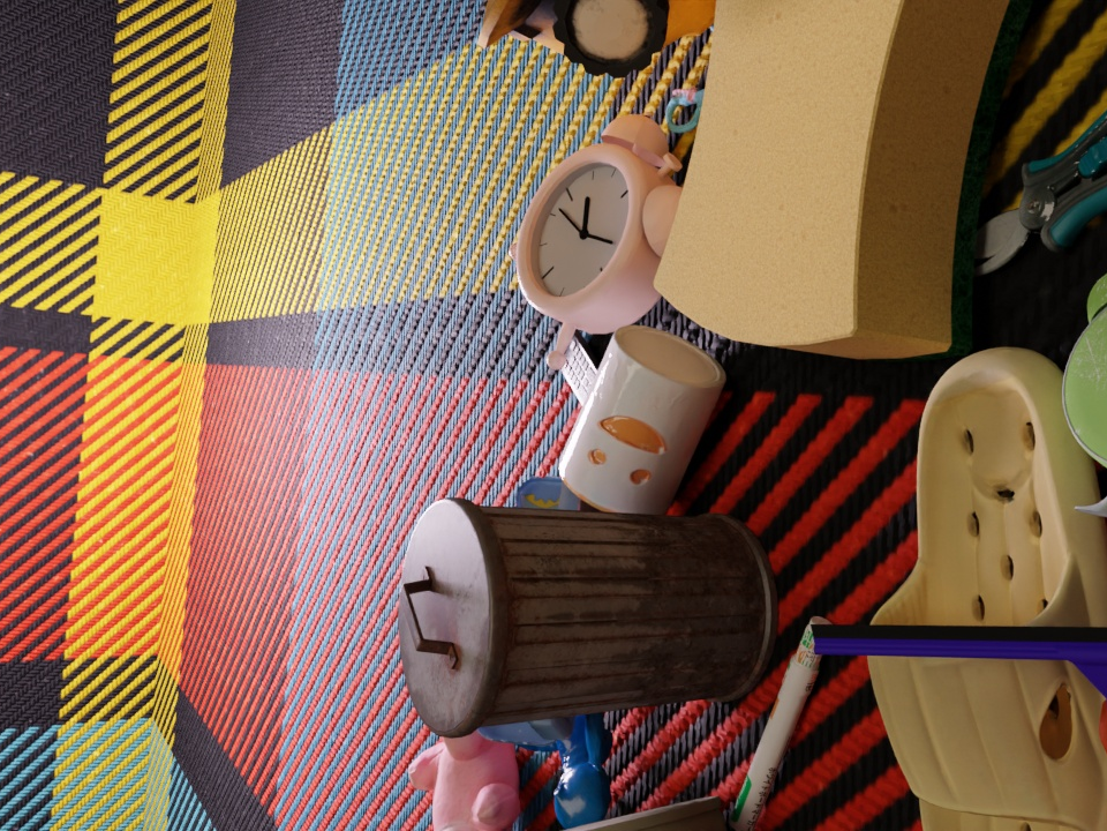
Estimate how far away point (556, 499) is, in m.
0.720
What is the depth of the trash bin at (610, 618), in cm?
63.2
